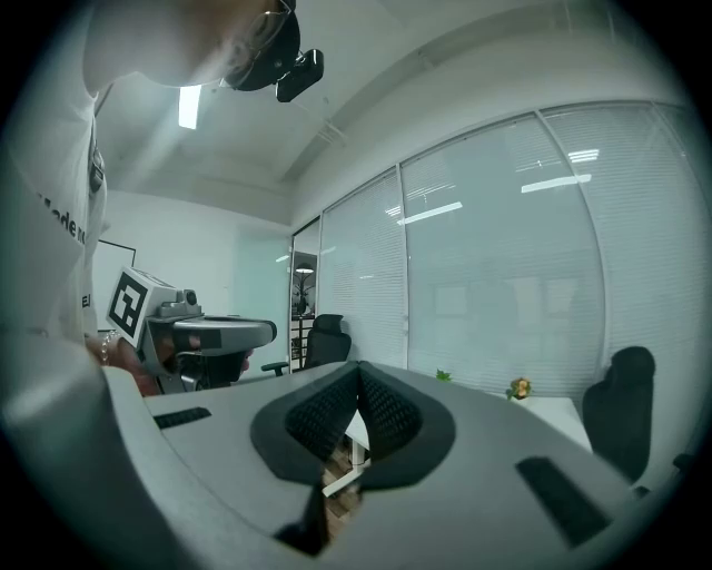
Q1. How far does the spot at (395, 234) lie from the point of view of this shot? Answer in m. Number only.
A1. 1.19

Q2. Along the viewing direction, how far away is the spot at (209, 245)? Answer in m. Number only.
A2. 1.80

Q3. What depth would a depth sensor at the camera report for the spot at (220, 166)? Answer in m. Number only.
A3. 1.89

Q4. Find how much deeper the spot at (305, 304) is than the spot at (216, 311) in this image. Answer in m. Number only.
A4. 0.68

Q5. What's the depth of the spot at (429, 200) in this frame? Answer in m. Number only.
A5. 1.01

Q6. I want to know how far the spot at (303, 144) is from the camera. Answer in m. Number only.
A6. 1.91

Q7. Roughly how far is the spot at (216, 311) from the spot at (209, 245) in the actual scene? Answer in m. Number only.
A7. 0.87

